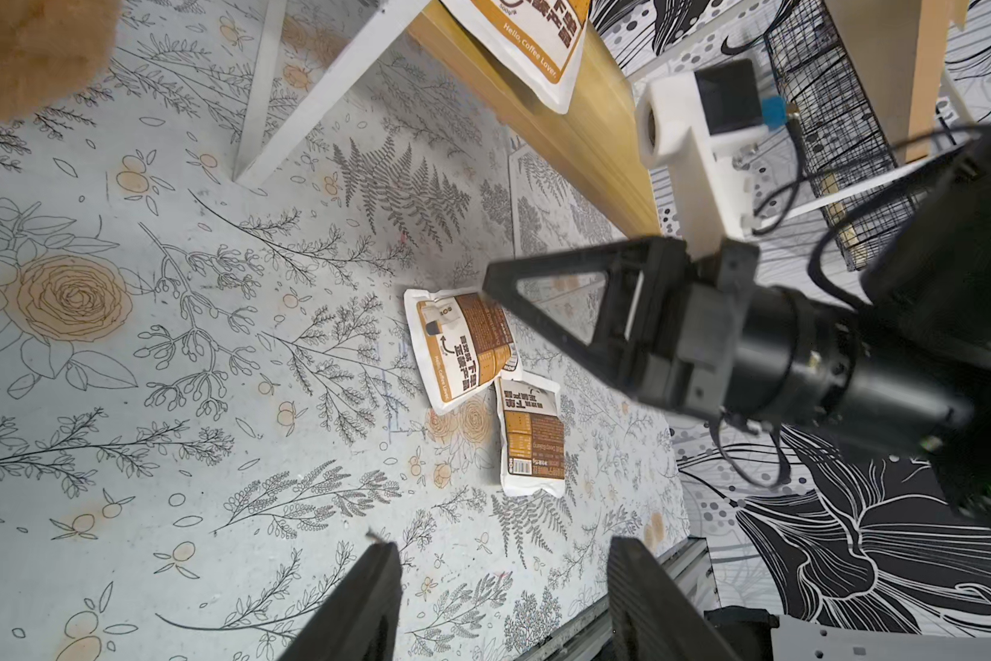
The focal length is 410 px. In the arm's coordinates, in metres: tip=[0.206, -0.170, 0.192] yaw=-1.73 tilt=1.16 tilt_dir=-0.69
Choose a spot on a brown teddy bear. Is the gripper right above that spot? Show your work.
Brown teddy bear: pixel (15, 25)
Where the gripper would land: (221, 544)
Error right in the picture ~ -0.127 m
Error up in the picture ~ 0.157 m
Picture right, in the arm's axes = (cos(yaw), sin(yaw)) = (cos(-1.73), sin(-1.73)) = (-0.159, -0.987)
Picture up, in the arm's axes = (-sin(yaw), cos(yaw)) = (0.987, -0.159)
Move = error right * picture right + error up * picture up = -0.127 * (-0.159, -0.987) + 0.157 * (0.987, -0.159) = (0.175, 0.100) m
Goal = tip + move = (0.206, -0.170) + (0.175, 0.100) = (0.381, -0.070) m
Distance to move = sqrt(0.175**2 + 0.100**2) = 0.202 m
Lined up (within 0.02 m)? 0.202 >= 0.02, so no
